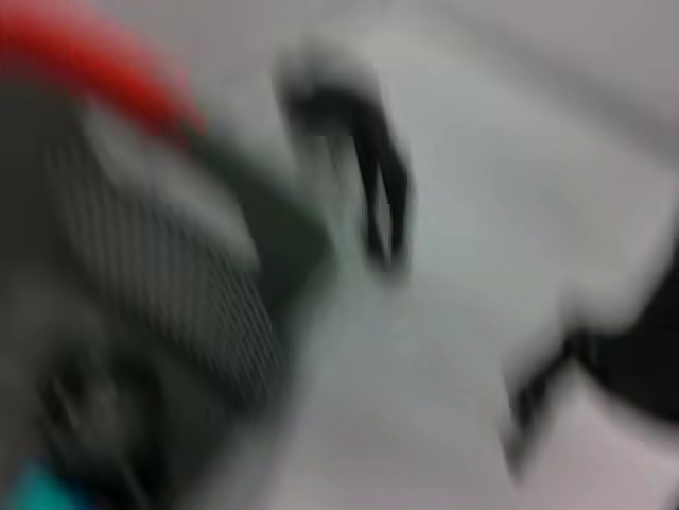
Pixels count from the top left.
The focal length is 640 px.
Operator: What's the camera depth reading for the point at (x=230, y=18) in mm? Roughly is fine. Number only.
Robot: 608
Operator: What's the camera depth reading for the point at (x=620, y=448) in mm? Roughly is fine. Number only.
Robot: 470
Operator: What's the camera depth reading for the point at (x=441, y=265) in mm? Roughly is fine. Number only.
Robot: 537
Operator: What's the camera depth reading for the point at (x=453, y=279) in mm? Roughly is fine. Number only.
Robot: 530
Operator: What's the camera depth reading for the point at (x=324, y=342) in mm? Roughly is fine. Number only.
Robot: 468
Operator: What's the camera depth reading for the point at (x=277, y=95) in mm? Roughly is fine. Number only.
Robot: 629
